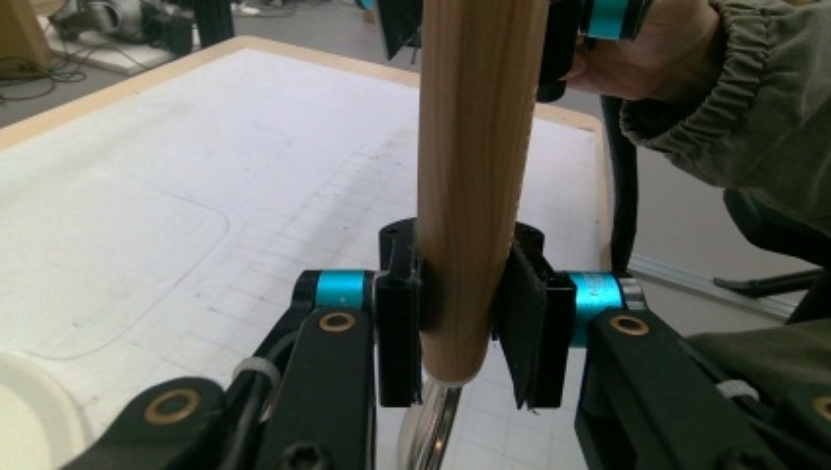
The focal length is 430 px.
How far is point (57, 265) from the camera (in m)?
0.27
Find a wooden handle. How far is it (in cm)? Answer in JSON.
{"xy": [483, 34], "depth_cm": 6.5}
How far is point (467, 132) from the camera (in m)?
0.07
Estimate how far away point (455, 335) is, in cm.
9.4
